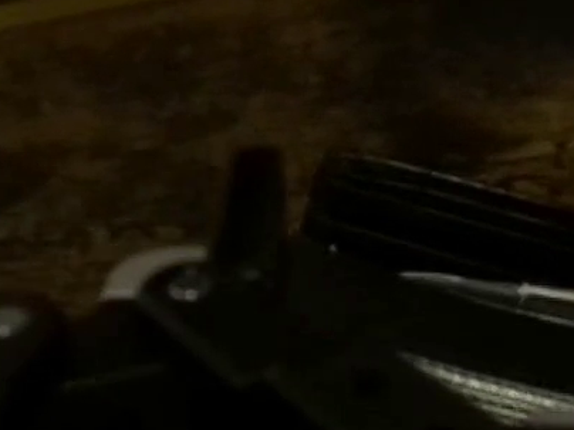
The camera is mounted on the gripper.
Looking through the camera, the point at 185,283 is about 11.9 centimetres away.
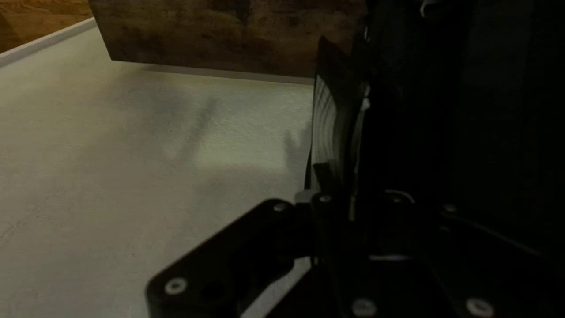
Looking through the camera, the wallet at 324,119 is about 15.5 centimetres away.
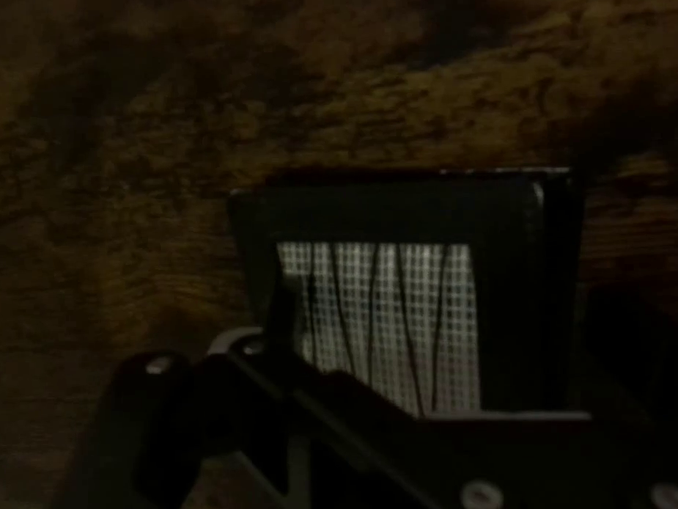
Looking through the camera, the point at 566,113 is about 13.7 centimetres away.
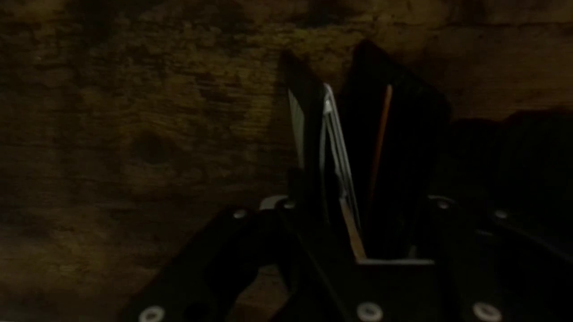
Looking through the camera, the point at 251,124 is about 21.1 centimetres away.
